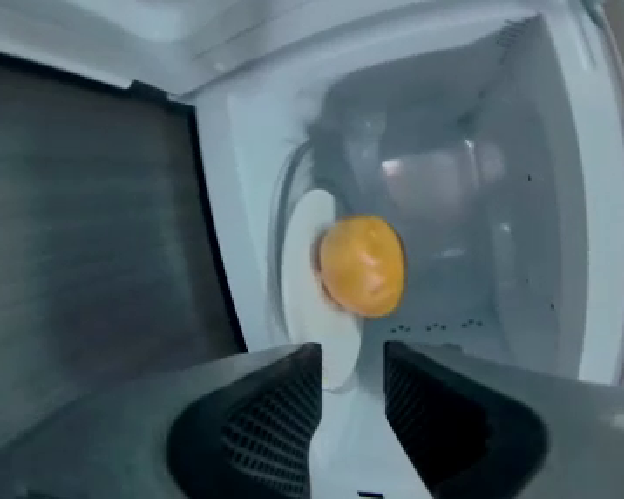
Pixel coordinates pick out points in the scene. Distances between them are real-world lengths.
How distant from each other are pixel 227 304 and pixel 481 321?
337 mm

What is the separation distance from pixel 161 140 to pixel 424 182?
31.2 cm

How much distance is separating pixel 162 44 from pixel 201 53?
1.9 cm

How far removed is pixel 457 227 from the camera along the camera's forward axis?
332 mm

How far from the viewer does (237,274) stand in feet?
0.547

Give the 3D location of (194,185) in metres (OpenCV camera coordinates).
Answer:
(-0.084, -0.043, 0.179)

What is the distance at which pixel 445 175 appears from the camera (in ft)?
1.051

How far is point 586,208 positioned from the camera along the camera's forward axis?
0.256ft

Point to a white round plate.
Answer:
[307, 234]

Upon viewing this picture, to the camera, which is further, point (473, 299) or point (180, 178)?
point (473, 299)

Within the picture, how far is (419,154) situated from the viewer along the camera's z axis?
12.77 inches

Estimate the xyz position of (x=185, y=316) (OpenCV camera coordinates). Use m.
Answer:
(-0.081, 0.043, 0.165)

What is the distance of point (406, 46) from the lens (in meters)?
0.104

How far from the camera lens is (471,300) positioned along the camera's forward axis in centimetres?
34.8

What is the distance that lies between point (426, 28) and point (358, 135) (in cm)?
24.2

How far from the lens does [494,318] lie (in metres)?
0.319

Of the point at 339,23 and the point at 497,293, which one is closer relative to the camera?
the point at 339,23
